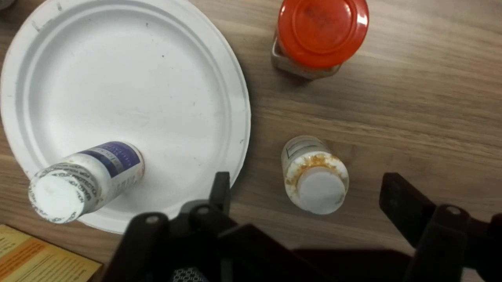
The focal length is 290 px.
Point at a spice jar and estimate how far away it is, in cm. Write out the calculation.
Pixel: (314, 170)
Edge pixels: (284, 178), (346, 170)
Span in pixels = sqrt((346 - 284)^2 + (178 - 170)^2) = 63 px
True span: about 4.0 cm
Depth = focal length * true span / span in pixels = 290 * 4.0 / 63 = 18.4 cm
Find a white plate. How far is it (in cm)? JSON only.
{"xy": [122, 73], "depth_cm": 25.5}
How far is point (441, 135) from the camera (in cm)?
25.0
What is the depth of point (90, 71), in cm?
25.5
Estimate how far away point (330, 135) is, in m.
0.256
